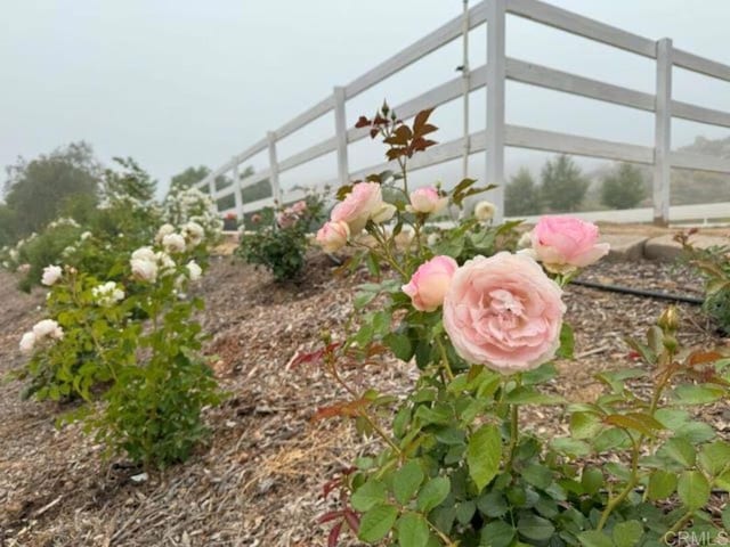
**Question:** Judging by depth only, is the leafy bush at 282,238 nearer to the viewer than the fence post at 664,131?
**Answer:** yep

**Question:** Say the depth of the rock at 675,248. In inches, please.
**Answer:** 124.1in

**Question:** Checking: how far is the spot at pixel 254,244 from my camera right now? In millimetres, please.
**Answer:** 4008mm

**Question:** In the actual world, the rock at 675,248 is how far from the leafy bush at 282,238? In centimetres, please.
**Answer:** 244.4cm

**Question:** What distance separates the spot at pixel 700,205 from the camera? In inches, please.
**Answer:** 205.6in

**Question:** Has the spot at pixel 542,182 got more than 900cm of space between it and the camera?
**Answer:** nope

